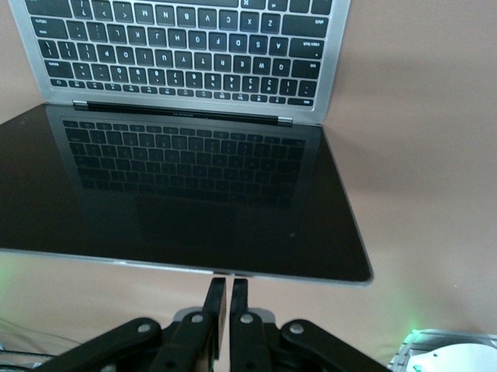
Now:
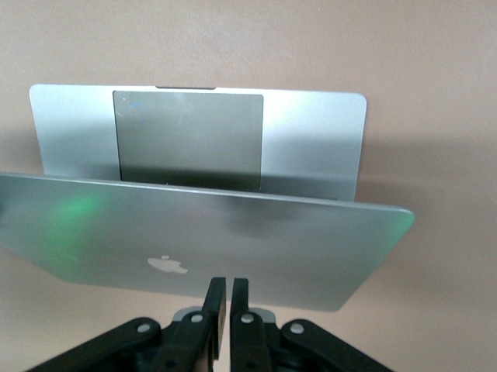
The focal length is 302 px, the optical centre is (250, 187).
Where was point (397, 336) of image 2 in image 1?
[374, 152]
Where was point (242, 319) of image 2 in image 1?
on the gripper
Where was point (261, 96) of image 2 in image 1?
out of view
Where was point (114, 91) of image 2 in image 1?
out of view
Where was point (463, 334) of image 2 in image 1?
[432, 147]
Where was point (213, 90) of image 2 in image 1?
out of view
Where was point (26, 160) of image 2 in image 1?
out of view
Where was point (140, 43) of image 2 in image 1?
out of view
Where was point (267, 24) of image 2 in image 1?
out of view
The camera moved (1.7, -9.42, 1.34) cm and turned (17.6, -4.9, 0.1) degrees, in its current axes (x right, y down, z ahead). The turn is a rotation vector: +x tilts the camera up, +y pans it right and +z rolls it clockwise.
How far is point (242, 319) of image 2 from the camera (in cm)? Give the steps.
Same point in image 1: it moves with the camera, so can't triangulate
Estimated depth ≈ 11.6 cm
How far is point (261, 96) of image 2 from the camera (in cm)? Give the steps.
Same point in image 1: out of view, so can't triangulate
Estimated depth ≈ 25.2 cm
